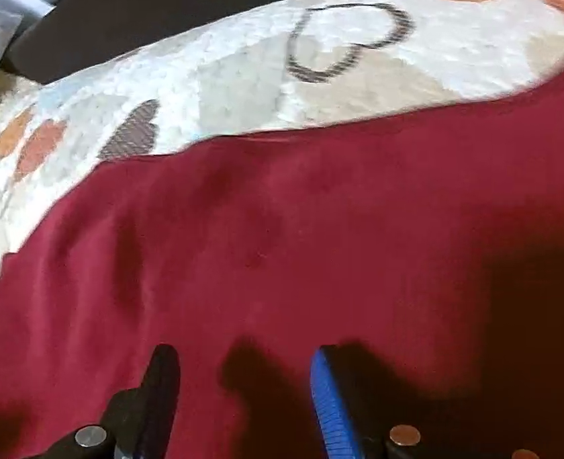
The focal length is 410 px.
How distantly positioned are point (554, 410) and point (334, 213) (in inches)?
4.40

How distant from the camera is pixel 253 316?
0.493 feet

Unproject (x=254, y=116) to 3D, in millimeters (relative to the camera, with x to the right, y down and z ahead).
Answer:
(-18, -77, 276)

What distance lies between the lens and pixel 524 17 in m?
0.235

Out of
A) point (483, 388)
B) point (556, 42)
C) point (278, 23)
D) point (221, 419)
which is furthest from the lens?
point (278, 23)

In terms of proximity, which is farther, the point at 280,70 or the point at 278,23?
the point at 278,23

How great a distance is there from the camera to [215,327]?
5.97 inches

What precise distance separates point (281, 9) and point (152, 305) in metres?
0.333

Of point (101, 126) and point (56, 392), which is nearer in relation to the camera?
point (56, 392)

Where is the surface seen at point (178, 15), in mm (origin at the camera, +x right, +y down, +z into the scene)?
(-125, -275, 467)

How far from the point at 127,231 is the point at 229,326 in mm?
74

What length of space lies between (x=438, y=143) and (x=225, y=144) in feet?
0.331

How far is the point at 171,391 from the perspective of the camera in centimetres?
10.2

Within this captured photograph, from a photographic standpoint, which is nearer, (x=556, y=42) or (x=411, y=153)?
(x=411, y=153)

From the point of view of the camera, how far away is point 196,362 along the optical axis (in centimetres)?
14.4

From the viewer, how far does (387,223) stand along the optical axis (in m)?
0.154

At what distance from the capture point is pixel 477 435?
98mm

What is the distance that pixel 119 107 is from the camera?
1.235 feet

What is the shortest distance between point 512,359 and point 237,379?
9.1 centimetres

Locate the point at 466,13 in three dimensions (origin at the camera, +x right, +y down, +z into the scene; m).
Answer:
(0.141, -0.161, 0.258)

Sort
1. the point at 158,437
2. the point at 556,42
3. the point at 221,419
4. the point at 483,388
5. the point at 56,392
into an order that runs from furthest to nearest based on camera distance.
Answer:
the point at 556,42, the point at 56,392, the point at 221,419, the point at 483,388, the point at 158,437

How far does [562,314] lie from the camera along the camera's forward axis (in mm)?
106

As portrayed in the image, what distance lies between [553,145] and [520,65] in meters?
0.111
